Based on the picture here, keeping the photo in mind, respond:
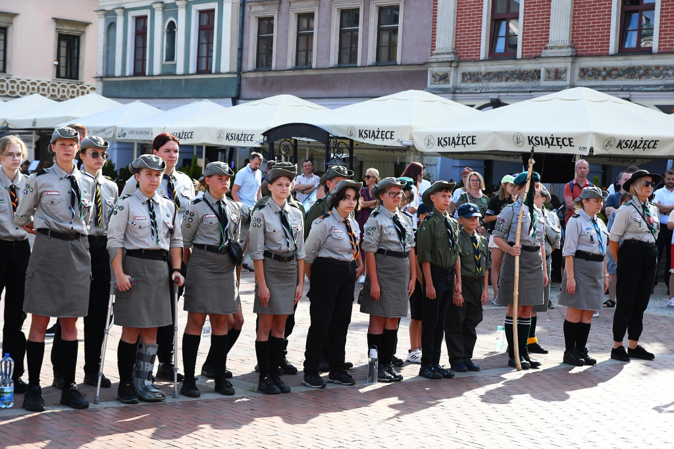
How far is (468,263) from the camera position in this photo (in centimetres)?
892

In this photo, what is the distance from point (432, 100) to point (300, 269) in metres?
10.2

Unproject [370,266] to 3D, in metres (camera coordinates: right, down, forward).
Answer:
(0.30, 0.37, 8.11)

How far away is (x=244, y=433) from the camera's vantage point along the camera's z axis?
6371 mm

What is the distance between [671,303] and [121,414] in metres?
9.46

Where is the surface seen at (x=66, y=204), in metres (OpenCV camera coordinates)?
(-1.97, -0.15, 6.73)

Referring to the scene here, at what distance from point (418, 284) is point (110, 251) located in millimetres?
3306

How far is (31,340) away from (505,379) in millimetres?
4263

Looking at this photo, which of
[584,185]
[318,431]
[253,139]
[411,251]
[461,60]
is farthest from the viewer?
[461,60]

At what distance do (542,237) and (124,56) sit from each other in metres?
25.8

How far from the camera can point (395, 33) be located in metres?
25.2

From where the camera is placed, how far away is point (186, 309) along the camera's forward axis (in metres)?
7.24

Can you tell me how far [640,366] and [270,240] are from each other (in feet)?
14.3

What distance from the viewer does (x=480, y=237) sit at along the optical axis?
9.09m

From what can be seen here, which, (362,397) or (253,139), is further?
(253,139)

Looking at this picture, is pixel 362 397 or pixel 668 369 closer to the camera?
pixel 362 397

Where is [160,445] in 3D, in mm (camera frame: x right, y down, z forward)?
(-1136, 1425, 5977)

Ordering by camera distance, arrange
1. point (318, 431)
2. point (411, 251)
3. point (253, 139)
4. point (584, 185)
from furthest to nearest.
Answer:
point (253, 139), point (584, 185), point (411, 251), point (318, 431)

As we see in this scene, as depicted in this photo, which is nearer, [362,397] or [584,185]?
[362,397]

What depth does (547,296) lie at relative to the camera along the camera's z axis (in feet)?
34.3

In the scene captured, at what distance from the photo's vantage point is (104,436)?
607 cm

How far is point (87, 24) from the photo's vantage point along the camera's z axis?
1598 inches

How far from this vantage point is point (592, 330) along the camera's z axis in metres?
11.5
